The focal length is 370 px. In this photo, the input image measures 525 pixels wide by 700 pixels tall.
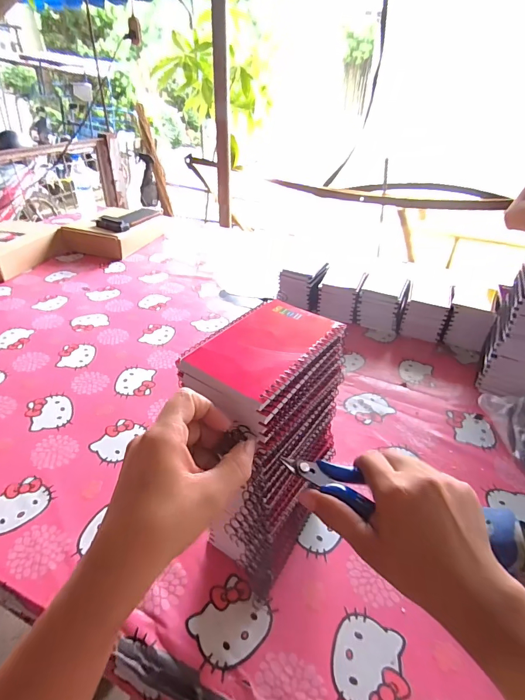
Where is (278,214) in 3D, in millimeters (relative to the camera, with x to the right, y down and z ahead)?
(88, -762, 2104)

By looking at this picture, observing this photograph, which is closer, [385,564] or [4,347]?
[385,564]

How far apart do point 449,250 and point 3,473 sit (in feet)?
6.150

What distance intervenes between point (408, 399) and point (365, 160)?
148.6 centimetres

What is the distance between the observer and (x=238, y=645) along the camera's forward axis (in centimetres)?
37.6

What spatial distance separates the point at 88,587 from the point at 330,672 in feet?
0.960

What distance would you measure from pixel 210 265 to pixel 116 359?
50.6cm

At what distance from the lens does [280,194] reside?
2071 millimetres

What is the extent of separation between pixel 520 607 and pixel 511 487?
0.400 m

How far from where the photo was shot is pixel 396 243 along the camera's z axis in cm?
184.2

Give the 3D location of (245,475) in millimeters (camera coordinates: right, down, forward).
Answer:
(-11, 83, 245)

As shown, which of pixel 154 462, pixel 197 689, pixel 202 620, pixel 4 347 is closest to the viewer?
pixel 154 462

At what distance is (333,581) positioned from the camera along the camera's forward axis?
432 millimetres

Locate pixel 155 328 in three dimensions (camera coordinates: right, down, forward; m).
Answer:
(-0.246, -0.050, 0.857)

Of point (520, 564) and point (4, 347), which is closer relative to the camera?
point (520, 564)

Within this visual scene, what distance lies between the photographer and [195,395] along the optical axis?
0.261 meters

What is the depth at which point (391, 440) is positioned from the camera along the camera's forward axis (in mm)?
612

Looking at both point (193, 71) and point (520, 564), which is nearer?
point (520, 564)

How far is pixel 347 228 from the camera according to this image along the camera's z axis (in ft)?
6.414

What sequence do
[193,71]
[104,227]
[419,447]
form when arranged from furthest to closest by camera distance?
[193,71], [104,227], [419,447]

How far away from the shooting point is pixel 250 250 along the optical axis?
4.604ft

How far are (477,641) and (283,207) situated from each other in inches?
83.09

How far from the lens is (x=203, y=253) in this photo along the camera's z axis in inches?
48.94
